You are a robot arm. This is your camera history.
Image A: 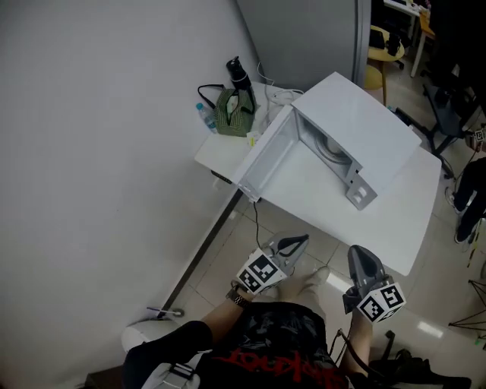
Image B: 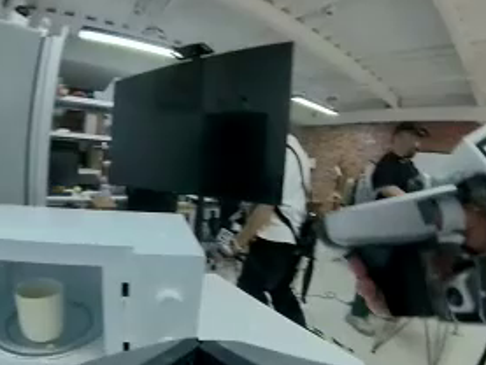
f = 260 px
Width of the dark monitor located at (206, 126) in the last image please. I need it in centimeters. 72.3
